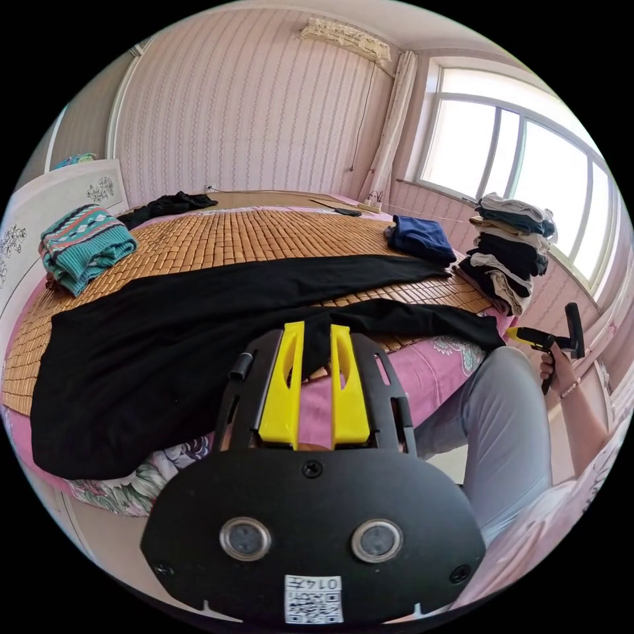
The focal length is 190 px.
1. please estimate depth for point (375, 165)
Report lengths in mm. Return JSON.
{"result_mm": 1883}
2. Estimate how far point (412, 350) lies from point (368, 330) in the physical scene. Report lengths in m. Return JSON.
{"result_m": 0.085}
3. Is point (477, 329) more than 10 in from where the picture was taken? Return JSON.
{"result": true}
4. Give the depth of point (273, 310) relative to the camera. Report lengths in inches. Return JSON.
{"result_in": 11.2}
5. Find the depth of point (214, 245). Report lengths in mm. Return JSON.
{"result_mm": 484}
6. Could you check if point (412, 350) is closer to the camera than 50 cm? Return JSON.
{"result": true}
